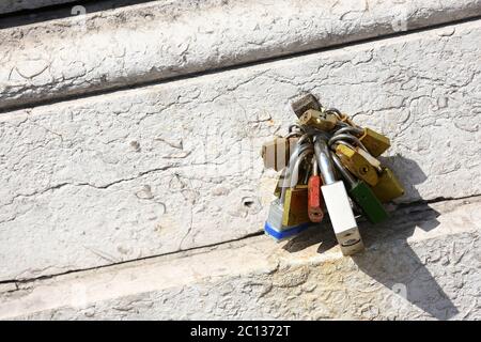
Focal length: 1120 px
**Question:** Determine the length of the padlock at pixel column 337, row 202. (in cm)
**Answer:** 8.9 cm.

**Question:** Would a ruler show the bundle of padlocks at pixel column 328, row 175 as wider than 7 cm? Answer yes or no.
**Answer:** Yes.

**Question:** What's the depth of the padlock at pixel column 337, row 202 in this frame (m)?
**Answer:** 0.812 m.

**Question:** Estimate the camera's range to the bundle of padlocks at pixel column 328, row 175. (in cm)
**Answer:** 82.9 cm.

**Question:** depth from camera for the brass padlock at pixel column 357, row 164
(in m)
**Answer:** 0.826 m.

